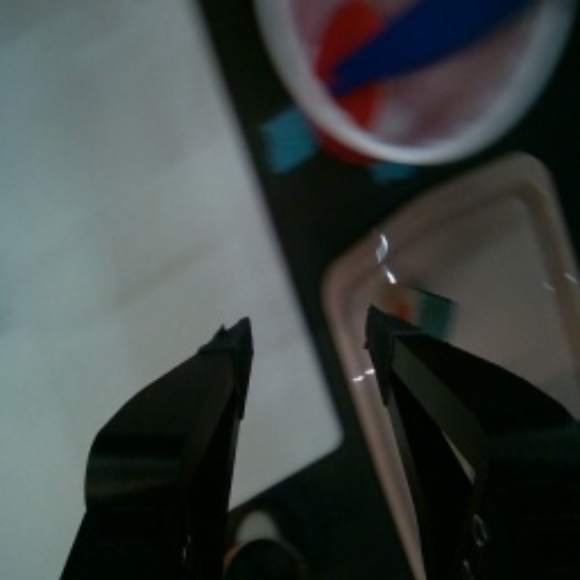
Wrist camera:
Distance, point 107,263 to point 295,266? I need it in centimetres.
approx. 12.2 cm

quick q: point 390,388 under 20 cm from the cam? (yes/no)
yes

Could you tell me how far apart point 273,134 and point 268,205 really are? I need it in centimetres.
approx. 3.4 cm

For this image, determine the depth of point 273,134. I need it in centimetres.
approx. 22.7 cm

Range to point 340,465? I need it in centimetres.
approx. 23.9 cm

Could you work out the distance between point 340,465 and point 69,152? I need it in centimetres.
approx. 23.4 cm

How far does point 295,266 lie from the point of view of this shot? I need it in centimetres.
approx. 23.2 cm

